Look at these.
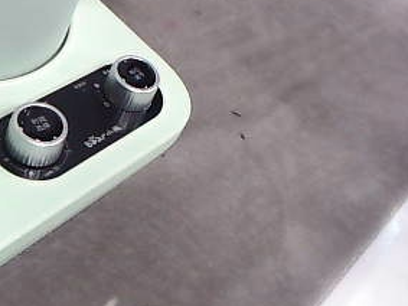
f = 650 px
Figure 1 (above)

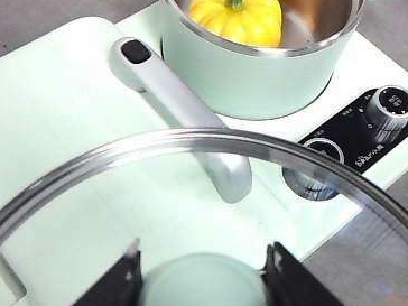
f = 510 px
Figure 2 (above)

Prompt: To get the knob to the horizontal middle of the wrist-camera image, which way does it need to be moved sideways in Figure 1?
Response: right

